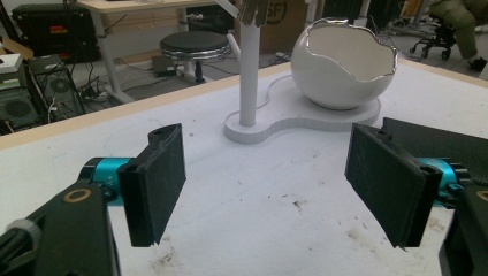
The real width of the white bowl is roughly 12 centimeters.
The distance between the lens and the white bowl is 29 centimeters.
